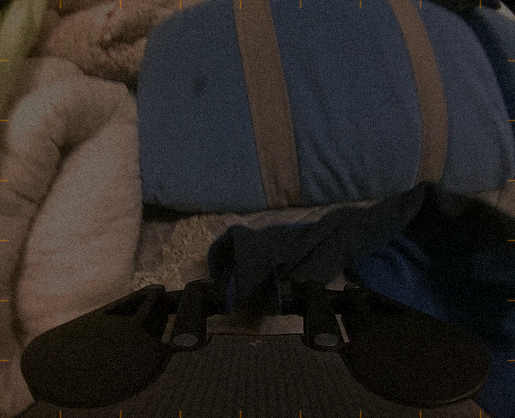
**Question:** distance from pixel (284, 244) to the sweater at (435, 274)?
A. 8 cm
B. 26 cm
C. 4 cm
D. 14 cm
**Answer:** D

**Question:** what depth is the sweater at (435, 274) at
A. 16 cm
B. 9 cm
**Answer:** A

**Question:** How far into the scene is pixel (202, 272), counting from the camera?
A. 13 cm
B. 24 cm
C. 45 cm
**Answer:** B

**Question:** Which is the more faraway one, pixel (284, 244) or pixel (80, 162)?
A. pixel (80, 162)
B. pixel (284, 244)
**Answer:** A

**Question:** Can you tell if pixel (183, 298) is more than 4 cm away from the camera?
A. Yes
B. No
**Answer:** A

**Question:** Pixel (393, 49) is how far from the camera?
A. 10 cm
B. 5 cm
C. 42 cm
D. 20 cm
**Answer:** D

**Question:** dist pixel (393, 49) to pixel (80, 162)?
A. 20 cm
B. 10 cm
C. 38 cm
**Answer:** C

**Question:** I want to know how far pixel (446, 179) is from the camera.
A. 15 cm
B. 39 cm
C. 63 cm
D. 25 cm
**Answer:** D

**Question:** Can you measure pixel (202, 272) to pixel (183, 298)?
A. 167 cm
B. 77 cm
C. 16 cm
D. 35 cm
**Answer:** C

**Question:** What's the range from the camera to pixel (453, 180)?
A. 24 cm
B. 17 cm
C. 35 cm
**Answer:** A

